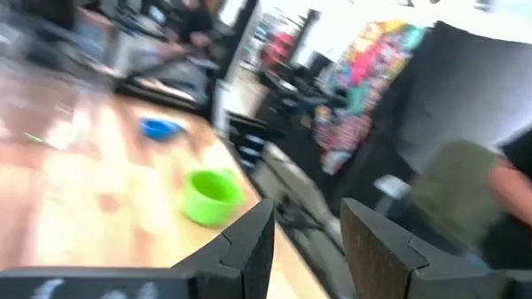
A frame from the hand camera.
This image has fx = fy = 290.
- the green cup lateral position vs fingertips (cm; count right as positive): -11.2
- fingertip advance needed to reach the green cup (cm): 23.5
